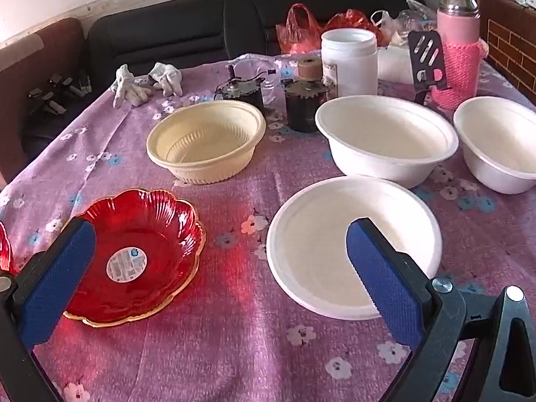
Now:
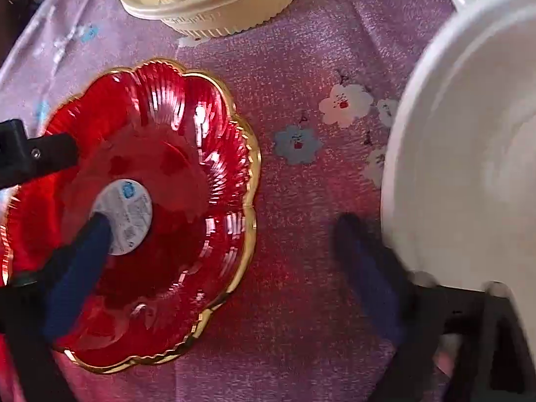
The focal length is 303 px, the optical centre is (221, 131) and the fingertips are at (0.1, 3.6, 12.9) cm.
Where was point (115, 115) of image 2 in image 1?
[132, 214]
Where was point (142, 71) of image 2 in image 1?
[153, 194]
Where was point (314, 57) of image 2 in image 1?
[244, 201]
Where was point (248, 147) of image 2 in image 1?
[201, 234]
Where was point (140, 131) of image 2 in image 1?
[146, 225]
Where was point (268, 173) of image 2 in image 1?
[210, 252]
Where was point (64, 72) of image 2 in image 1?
[94, 180]
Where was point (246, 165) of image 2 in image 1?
[198, 241]
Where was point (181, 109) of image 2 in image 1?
[171, 217]
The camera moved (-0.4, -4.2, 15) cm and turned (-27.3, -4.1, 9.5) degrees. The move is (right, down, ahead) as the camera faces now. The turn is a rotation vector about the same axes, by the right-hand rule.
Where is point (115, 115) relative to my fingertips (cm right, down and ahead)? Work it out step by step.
In image 1: (132, 214)
Lens distortion: small
With the camera's turn undone = (132, 214) rotated by (27.3, 4.1, -9.5) degrees = (160, 79)
Disparity in x = 160 − 115 = 45 px
Pixels from centre = 160 − 221 = -61 px
Depth = (focal length × move right − pixels from centre × move ahead) ÷ disparity = (303 × (-0.4) − (-61) × 15) ÷ 45 = (-121.2 − (-915)) ÷ 45 = 793.8 ÷ 45 = 17.6 cm
Right of the camera ≈ -6.4 cm
Down from the camera ≈ -1.0 cm
From the fingertips = (right, down, depth) − fingertips = (-6.4, -1.0, 17.6) − (0.1, 3.6, 12.9) = (-6.5, -4.6, 4.7) cm
Would the fingertips close on that exact spot? no
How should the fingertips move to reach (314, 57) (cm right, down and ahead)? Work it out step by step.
In image 1: (244, 201)
Lens distortion: small
With the camera's turn undone = (244, 201) rotated by (27.3, 4.1, -9.5) degrees = (266, 48)
Disparity in x = 266 − 314 = -48 px
Pixels from centre = 266 − 221 = 45 px
Depth = (focal length × move right − pixels from centre × move ahead) ÷ disparity = (303 × (-0.4) − 45 × 15) ÷ (-48) = (-121.2 − 675) ÷ (-48) = -796.2 ÷ (-48) = 16.6 cm
Right of the camera ≈ 5.4 cm
Down from the camera ≈ -4.3 cm
From the fingertips = (right, down, depth) − fingertips = (5.4, -4.3, 16.6) − (0.1, 3.6, 12.9) = (5.3, -7.9, 3.7) cm
Would the fingertips close on that exact spot? no
